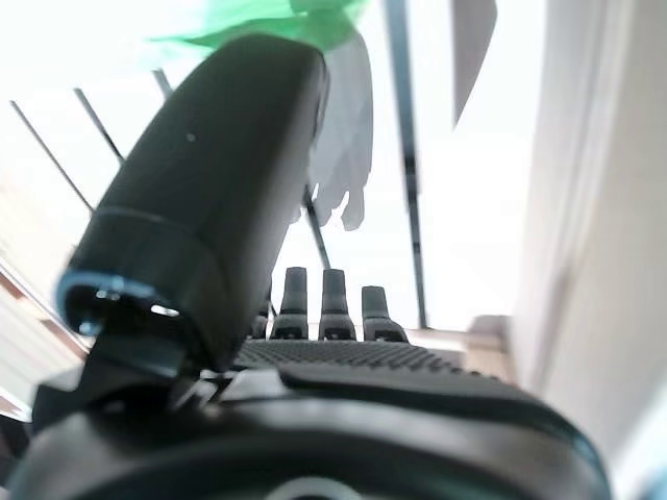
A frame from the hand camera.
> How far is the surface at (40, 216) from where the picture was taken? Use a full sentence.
The surface at (40, 216) appears at a camera distance of 0.323 metres.
